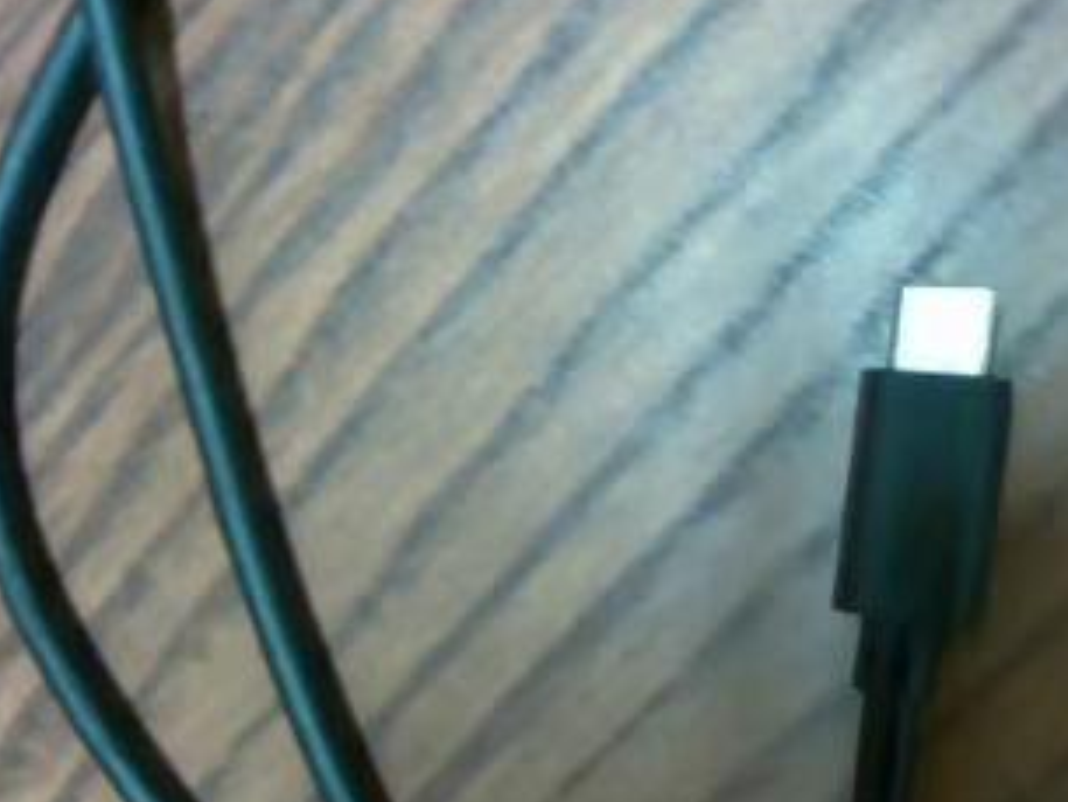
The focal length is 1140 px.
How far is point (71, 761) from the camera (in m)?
0.120
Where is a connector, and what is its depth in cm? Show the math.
Pixel: (933, 401)
Endpoints: (906, 625), (950, 288)
Apparent span = √((950 − 906)² + (625 − 288)²) = 340 px
Real span ≈ 2.9 cm
Distance = focal length × real span / apparent span = 1140 × 2.9 / 340 = 9.7 cm
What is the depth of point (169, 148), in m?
0.114
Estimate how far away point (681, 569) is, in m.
0.104
